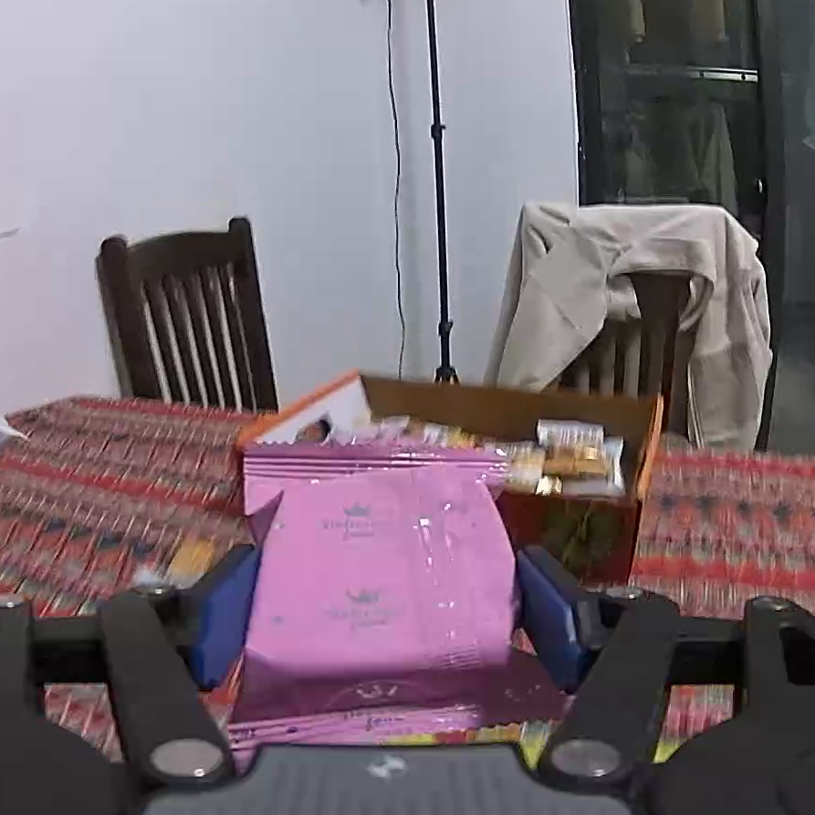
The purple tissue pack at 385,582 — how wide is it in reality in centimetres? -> ~4.7 cm
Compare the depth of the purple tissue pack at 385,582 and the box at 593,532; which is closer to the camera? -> the purple tissue pack
